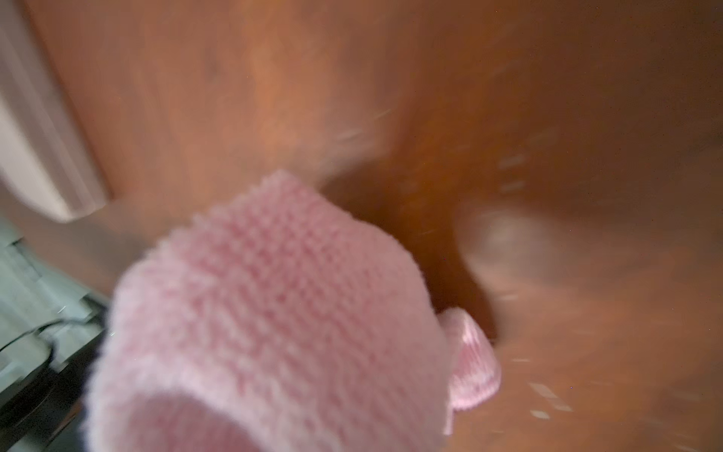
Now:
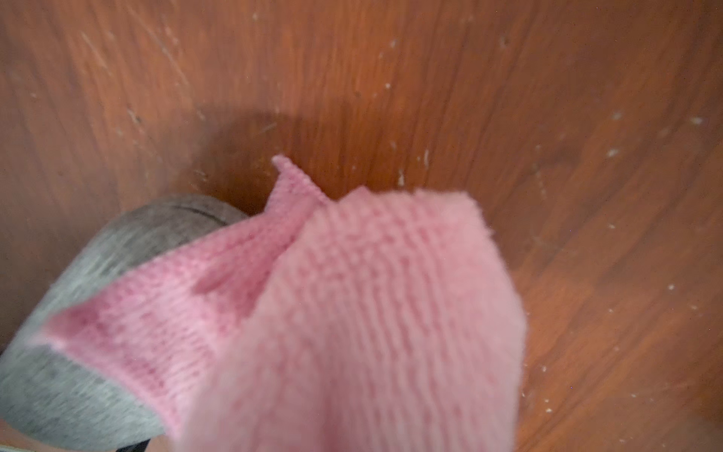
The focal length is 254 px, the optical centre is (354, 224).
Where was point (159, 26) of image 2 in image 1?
[311, 27]
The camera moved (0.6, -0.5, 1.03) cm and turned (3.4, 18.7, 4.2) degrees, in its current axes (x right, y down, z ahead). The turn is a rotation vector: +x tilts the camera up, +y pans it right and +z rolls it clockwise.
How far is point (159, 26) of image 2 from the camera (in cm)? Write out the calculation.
Same point in image 1: (311, 27)
Lens distortion: small, but non-square pixels can throw off triangulation
Depth by eye ≈ 6.3 cm
